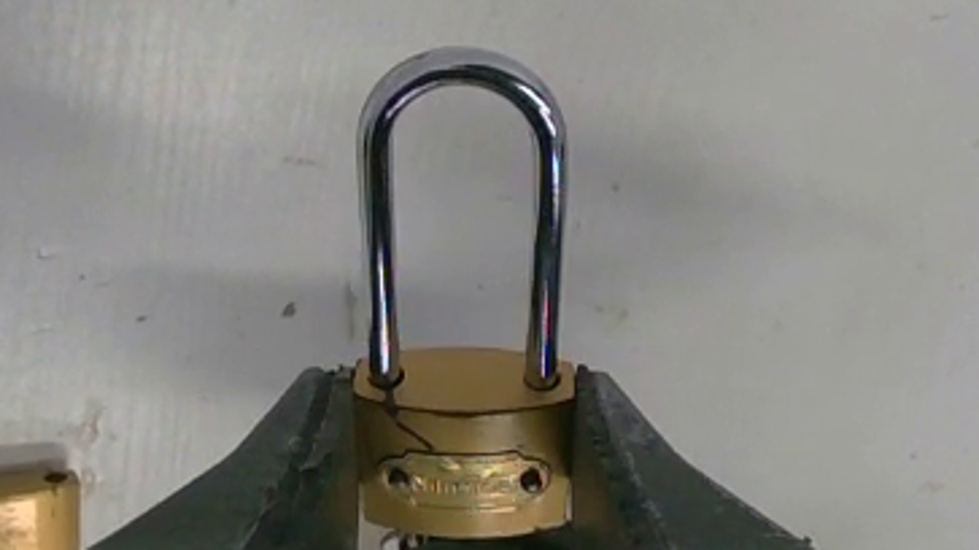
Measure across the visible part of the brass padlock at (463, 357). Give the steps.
Actual size ≈ 5.9 cm
Endpoints: (463, 49), (463, 537)
Size in pixels = 537 - 49 = 488 px
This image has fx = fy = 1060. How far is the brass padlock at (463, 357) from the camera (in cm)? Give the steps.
Depth = focal length * actual size / size in pixels = 1060 * 5.9 / 488 = 12.8 cm
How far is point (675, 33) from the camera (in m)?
0.295
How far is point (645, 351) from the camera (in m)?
0.323
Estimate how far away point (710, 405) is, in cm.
34.5
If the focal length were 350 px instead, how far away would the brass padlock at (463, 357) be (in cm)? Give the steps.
Depth = focal length * actual size / size in pixels = 350 * 5.9 / 488 = 4.2 cm
